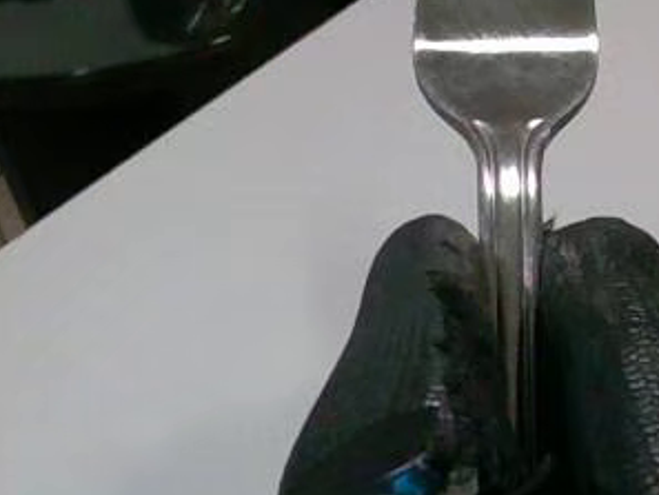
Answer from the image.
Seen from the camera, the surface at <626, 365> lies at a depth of 6.7 cm.
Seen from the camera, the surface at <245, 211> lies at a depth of 34.9 cm.
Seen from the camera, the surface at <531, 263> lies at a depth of 9.9 cm.
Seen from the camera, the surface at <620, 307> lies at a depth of 7.4 cm.
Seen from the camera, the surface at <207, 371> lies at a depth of 27.8 cm.
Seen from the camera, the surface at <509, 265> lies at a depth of 9.9 cm.
